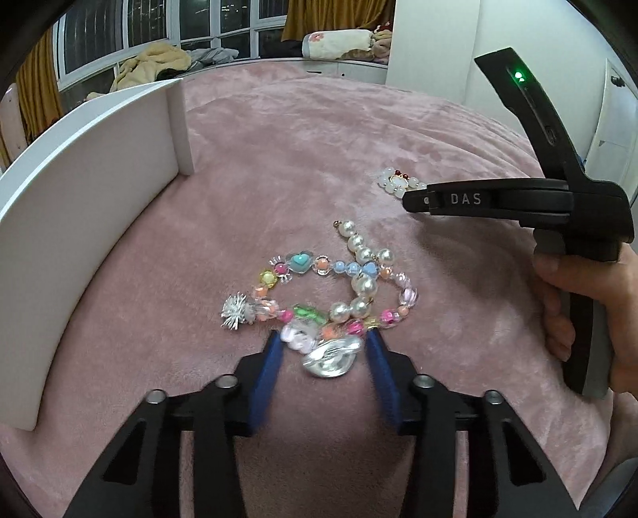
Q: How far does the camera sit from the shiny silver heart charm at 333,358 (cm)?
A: The shiny silver heart charm at 333,358 sits about 11.0 cm away.
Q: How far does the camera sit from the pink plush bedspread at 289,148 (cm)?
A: The pink plush bedspread at 289,148 sits about 22.2 cm away.
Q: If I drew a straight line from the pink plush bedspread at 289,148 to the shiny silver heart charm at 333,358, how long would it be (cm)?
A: About 20.4 cm, straight-line.
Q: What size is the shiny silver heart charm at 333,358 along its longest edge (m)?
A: It measures roughly 0.028 m.
